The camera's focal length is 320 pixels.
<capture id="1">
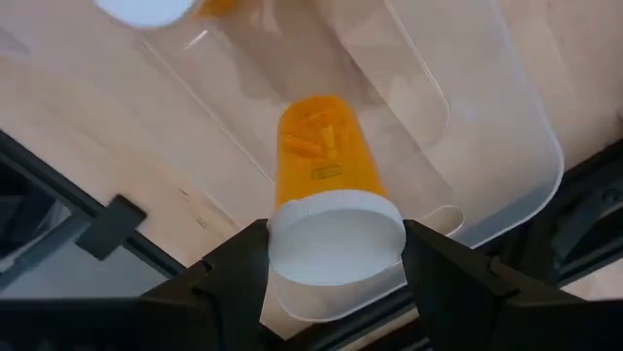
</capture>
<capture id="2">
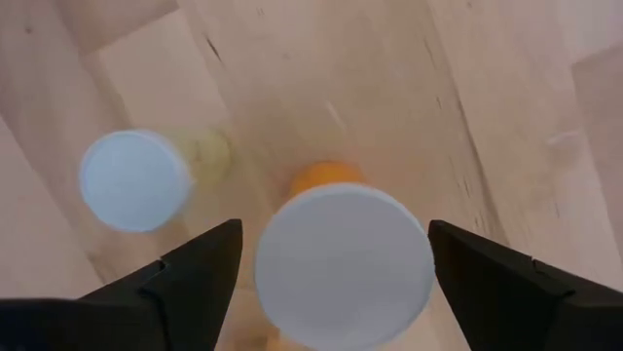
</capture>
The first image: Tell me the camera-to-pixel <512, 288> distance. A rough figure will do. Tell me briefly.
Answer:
Pixel <512, 288> sits about 61 mm away.
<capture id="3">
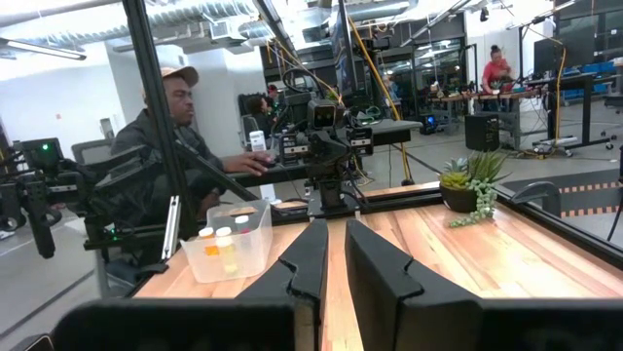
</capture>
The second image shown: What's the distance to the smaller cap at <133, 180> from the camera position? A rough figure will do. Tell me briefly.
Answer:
I'd say 79 mm.
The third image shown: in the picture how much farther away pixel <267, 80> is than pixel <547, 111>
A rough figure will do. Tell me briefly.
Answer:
Something like 1062 mm.
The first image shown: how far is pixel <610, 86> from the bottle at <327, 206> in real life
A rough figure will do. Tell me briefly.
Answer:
Just about 213 mm.
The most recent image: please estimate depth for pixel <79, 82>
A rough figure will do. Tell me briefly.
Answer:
The camera is 4338 mm from pixel <79, 82>.
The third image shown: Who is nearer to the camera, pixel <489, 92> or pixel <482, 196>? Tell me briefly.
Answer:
The closer one is pixel <482, 196>.
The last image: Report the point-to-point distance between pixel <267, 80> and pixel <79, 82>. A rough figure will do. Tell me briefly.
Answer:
My estimate is 2652 mm.
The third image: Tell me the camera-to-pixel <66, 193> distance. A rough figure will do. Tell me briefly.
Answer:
It's roughly 721 mm from the lens.
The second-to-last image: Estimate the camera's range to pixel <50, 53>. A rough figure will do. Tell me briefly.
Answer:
Estimated at 130 mm.
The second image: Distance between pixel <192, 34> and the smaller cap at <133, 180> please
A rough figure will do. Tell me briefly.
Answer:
approx 78 mm
